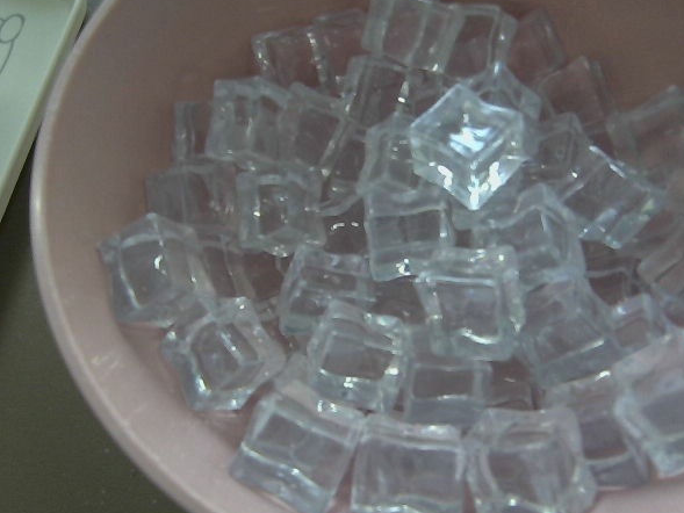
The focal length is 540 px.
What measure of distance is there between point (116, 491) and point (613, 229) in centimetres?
19.1

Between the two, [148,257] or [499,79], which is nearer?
[148,257]

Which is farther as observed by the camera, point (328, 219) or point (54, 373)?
point (54, 373)

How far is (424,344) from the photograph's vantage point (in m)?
0.15

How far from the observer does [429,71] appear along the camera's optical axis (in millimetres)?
187

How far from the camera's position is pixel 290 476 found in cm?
12.4

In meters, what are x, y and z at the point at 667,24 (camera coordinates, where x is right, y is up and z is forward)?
(0.104, 0.074, 0.170)

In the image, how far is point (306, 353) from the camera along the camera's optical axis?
0.16 meters

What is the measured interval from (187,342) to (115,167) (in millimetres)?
56

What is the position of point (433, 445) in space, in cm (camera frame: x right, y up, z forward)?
(2.2, -4.5, 12.8)

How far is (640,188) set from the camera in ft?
0.52

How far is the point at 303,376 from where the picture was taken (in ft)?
0.49

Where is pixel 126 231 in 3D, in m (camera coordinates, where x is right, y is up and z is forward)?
(-0.057, 0.007, 0.143)

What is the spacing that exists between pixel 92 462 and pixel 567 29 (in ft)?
0.75

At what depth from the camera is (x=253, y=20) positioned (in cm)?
18.7

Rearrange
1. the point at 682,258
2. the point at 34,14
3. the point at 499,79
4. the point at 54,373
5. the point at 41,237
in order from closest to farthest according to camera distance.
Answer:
the point at 41,237
the point at 682,258
the point at 499,79
the point at 54,373
the point at 34,14

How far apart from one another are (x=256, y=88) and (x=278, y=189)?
3.3 cm

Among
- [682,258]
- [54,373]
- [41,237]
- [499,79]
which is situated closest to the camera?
[41,237]

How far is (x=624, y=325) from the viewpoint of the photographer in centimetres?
15.1

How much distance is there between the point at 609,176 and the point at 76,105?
0.15 meters

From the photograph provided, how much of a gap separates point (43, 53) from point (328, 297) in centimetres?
20.6

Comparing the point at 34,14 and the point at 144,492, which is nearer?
the point at 144,492

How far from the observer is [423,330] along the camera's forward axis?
0.15m
